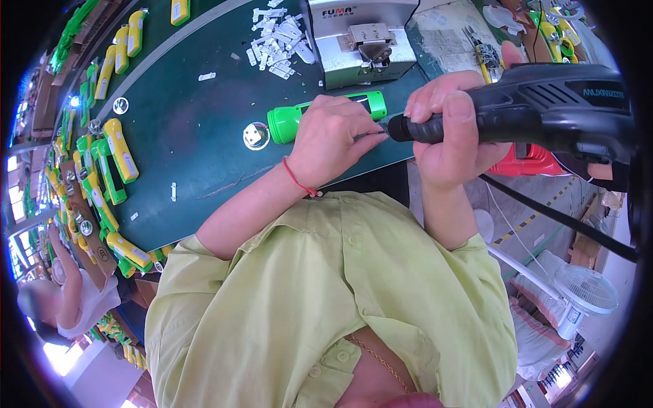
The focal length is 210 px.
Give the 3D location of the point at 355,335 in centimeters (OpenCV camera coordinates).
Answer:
(2.8, 12.3, 15.9)

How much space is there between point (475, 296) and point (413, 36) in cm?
40.5

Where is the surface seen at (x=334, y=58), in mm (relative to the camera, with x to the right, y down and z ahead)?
(12, -166, 205)

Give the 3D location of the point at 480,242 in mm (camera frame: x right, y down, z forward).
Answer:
(222, 62, 231)

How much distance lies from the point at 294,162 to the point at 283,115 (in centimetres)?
8.8

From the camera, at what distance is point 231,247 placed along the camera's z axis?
22.7cm

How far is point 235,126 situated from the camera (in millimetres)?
300

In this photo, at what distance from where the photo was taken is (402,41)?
0.195 m

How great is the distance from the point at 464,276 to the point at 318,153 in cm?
21.5

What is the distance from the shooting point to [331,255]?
19.9 cm

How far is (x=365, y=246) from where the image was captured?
21.2 centimetres

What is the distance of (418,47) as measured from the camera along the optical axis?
10.32 inches

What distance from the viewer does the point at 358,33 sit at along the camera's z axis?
176 mm

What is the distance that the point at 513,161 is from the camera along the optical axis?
0.724 m

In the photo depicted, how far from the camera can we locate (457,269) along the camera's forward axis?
0.202 meters

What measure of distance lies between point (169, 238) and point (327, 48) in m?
0.453

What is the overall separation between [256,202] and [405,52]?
258 millimetres
